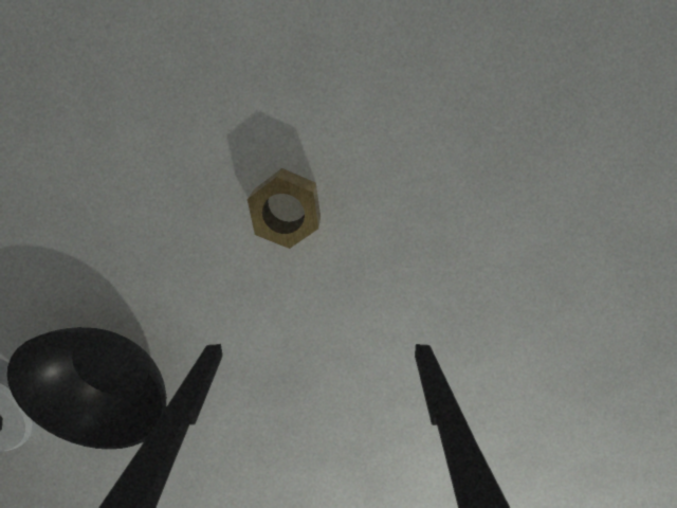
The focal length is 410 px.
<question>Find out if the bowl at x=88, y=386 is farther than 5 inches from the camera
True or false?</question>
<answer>True</answer>
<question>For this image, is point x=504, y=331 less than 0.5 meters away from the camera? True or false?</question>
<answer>True</answer>
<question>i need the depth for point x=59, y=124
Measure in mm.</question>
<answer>237 millimeters</answer>
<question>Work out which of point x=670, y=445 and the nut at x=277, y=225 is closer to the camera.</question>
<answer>The nut at x=277, y=225</answer>
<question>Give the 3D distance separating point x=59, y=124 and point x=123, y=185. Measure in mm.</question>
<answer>46 millimeters</answer>
